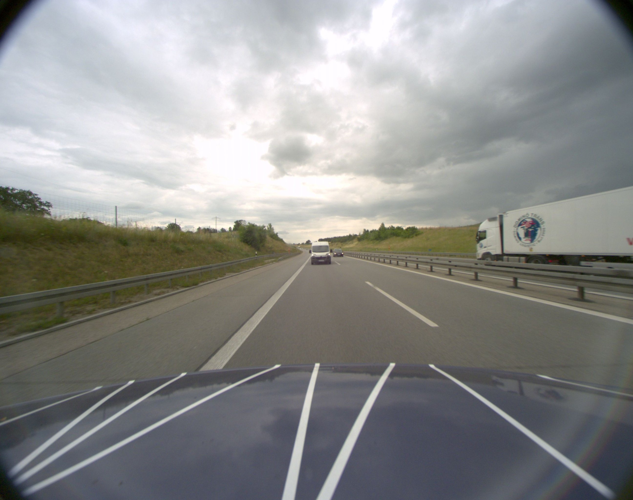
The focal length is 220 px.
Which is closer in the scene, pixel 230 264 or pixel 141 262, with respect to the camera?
pixel 141 262

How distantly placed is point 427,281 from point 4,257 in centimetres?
1473

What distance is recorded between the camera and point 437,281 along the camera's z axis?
34.1ft

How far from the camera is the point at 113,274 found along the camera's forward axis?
8.41 m

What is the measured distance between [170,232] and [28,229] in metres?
8.45

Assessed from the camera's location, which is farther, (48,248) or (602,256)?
(602,256)

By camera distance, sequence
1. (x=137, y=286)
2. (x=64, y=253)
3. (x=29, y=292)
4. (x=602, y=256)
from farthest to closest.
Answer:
1. (x=602, y=256)
2. (x=64, y=253)
3. (x=137, y=286)
4. (x=29, y=292)

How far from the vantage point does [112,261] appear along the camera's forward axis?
9.11 m

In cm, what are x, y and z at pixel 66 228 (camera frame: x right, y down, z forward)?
(-989, -93, 874)

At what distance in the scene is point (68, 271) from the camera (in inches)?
283

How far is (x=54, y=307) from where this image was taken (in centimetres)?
488

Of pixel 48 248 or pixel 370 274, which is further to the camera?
pixel 370 274

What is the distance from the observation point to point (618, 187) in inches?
377

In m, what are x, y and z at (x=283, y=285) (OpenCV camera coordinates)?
(-1.66, 1.57, 10.65)

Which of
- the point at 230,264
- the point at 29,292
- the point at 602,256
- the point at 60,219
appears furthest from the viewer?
the point at 230,264

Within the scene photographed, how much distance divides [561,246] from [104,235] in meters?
23.1

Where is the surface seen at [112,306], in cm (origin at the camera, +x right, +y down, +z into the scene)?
(-601, 158, 651)

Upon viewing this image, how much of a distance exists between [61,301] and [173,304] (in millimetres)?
2558

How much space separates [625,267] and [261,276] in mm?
17519

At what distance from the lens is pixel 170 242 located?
578 inches

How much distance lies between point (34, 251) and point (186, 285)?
15.3ft

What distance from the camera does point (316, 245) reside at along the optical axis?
23.9m

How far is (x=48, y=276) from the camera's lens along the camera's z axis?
21.6 feet
